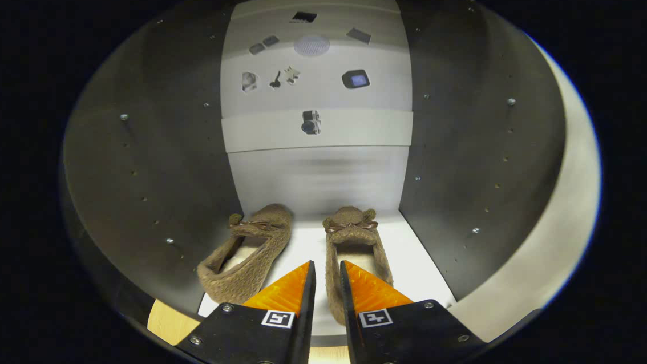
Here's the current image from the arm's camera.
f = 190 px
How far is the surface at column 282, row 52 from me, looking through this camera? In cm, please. 24.0 cm
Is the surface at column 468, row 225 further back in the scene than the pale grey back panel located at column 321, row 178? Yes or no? no
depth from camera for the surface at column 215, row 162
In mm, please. 271 mm
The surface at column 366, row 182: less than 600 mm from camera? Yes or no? yes
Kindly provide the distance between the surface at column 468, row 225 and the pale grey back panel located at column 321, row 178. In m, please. 0.252 m
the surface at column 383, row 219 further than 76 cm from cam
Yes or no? no
